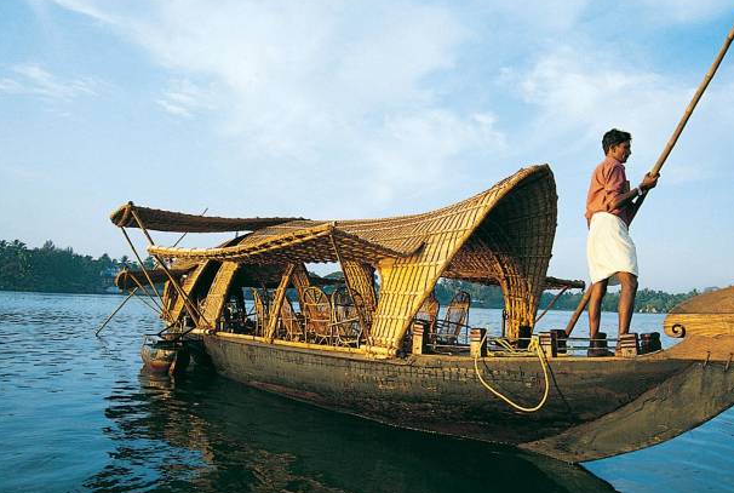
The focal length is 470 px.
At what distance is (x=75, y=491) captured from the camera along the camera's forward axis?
5848 mm

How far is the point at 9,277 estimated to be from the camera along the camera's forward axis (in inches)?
2907

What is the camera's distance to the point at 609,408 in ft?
18.2

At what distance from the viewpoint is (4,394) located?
1073cm

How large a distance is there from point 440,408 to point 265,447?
2.83 meters

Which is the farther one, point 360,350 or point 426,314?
point 426,314

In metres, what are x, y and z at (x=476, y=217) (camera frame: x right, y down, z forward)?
(1.82, -0.47, 7.68)

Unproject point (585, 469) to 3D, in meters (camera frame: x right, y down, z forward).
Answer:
(3.14, 3.21, 6.53)

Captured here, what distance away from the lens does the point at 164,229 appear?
46.4ft

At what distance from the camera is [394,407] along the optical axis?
25.6 feet

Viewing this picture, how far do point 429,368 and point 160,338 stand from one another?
11.3m

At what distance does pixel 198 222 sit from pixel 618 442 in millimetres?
12007

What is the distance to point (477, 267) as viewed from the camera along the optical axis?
11.4m

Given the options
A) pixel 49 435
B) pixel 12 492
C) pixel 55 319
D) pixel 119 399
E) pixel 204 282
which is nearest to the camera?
pixel 12 492

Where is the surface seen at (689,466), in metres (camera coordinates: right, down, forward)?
(4.91, 3.36, 6.81)

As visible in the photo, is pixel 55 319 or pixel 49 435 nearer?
pixel 49 435

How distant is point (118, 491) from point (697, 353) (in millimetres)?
6823

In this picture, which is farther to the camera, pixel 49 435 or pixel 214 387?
pixel 214 387

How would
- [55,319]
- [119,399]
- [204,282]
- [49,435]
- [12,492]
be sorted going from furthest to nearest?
1. [55,319]
2. [204,282]
3. [119,399]
4. [49,435]
5. [12,492]

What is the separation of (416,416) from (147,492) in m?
3.86

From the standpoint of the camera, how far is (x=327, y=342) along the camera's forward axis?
37.1ft

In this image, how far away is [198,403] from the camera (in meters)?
10.7

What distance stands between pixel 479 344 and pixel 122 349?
1775 cm
